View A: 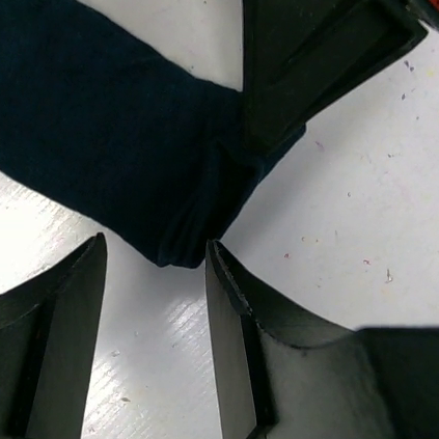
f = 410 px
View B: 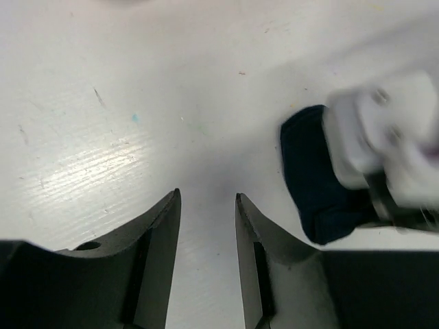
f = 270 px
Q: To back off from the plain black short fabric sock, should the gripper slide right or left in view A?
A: Right
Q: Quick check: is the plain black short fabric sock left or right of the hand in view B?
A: Right
